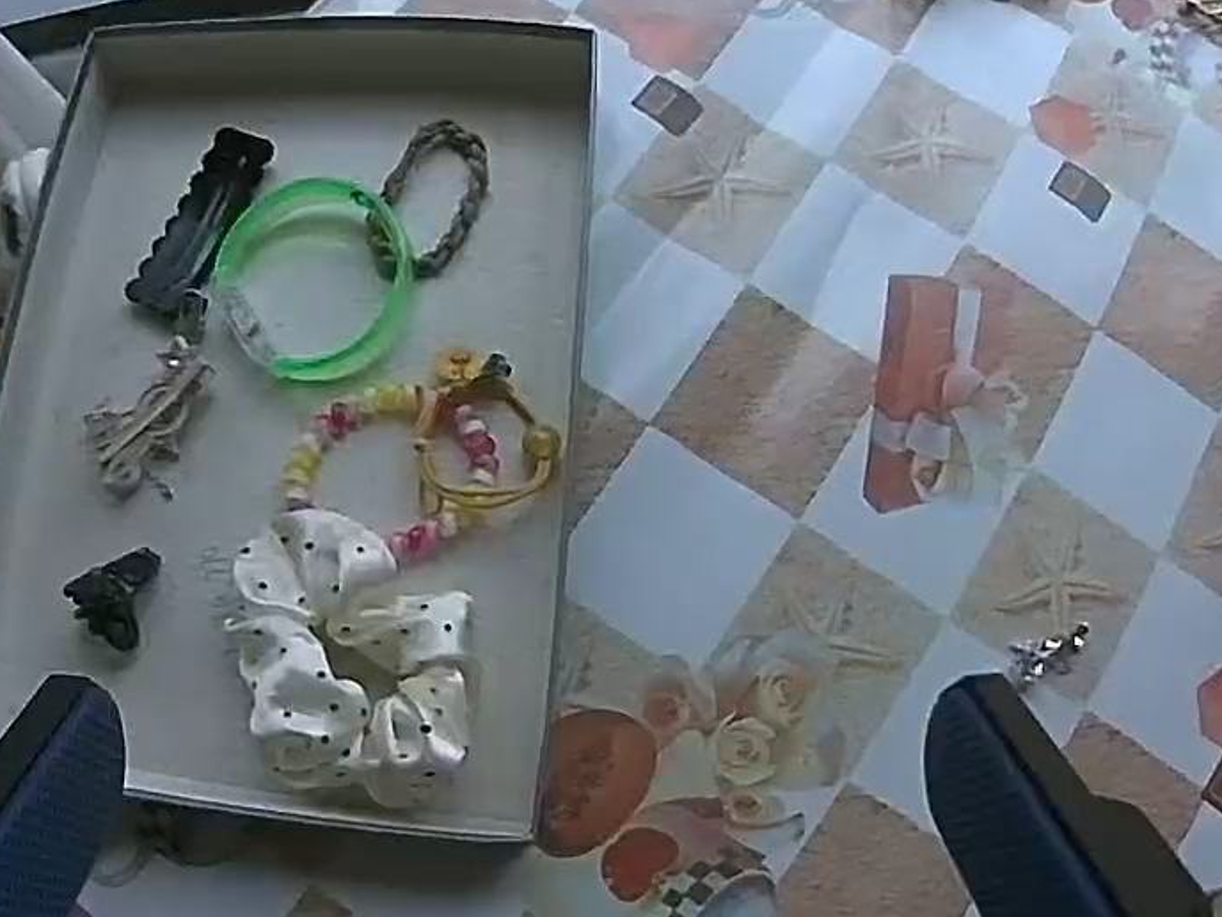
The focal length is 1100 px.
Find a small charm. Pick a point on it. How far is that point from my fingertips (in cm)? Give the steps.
Where the fingertips would meet: at (527, 698), depth ≈ 12.9 cm
Small charm: at (128, 438), depth ≈ 38.0 cm
Ahead = object depth - fingertip depth = 38.0 - 12.9 = 25.1 cm
Right of the fingertips ≈ -14.3 cm
Down from the fingertips ≈ -2.1 cm
Straight-line distance = sqrt(ahead^2 + right^2 + down^2) = sqrt(25.1^2 + (-14.3)^2 + (-2.1)^2) = 29.0 cm
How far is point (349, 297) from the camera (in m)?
0.406
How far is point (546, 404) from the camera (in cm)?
38.9
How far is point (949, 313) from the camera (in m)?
0.397
